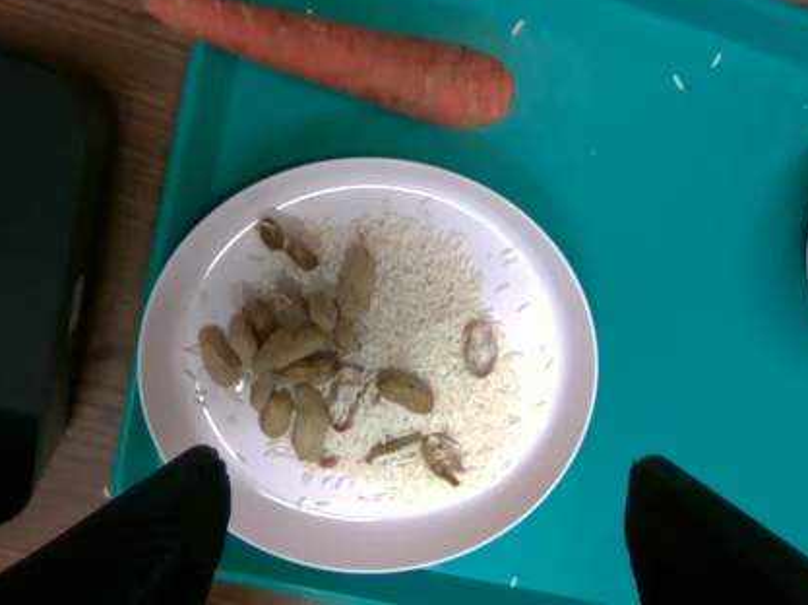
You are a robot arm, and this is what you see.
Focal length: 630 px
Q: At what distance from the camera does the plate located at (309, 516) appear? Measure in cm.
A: 29 cm
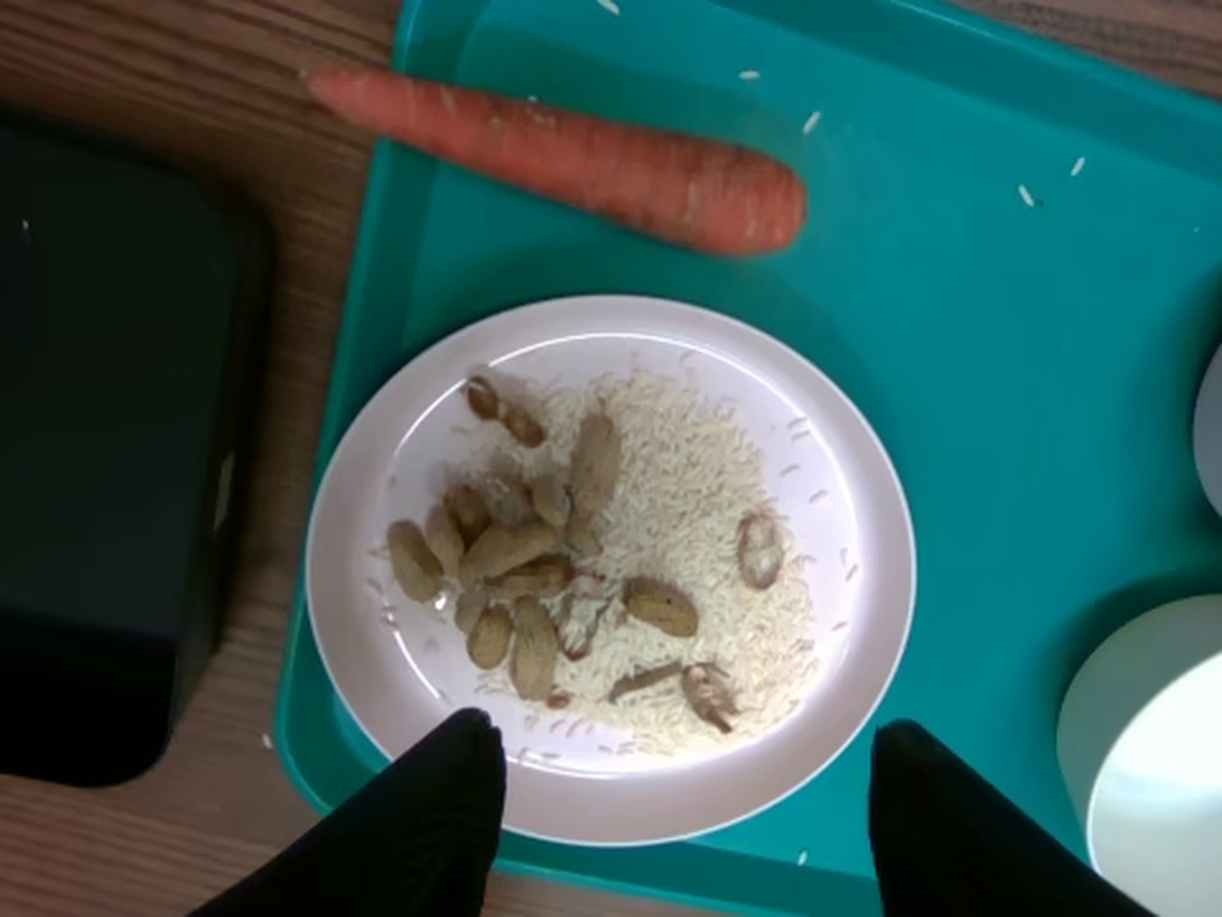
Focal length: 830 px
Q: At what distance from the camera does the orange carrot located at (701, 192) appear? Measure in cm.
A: 21 cm
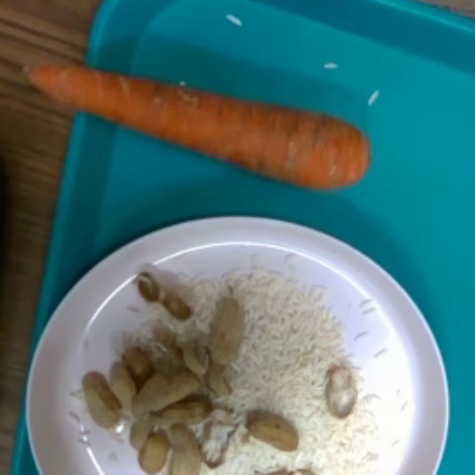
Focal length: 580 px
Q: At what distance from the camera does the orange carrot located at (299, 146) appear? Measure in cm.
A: 22 cm
